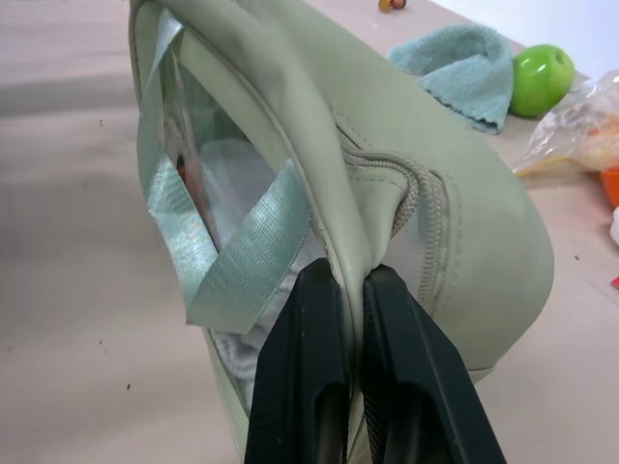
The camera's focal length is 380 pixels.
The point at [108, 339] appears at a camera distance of 20.9cm.
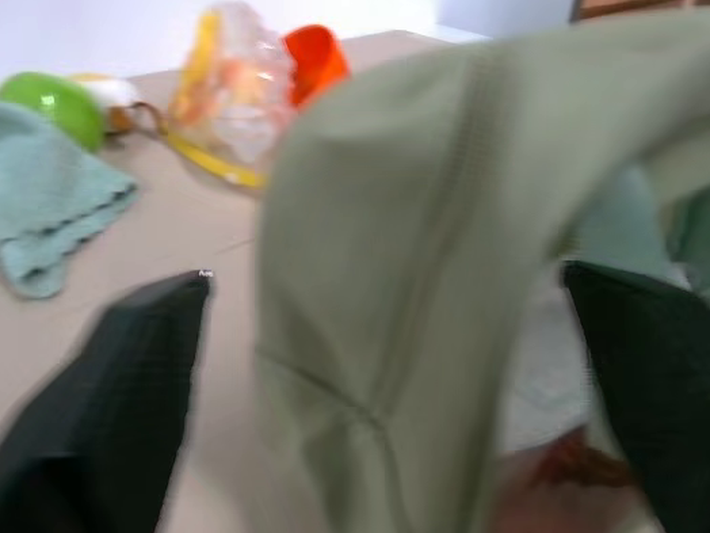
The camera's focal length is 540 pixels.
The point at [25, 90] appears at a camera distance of 36.4cm.
